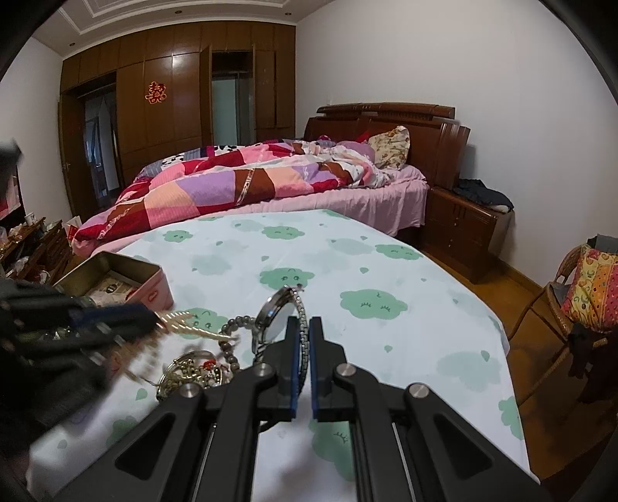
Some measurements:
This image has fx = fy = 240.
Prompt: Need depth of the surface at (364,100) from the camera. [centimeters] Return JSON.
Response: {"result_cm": 197}

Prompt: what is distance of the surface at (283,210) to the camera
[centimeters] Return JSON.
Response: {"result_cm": 99}

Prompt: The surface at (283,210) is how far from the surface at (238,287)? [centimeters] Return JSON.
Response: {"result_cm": 76}

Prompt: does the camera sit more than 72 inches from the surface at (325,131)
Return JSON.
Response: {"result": true}

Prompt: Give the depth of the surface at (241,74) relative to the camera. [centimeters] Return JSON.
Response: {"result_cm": 281}

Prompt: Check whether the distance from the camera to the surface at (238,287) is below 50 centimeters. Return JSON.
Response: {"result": true}

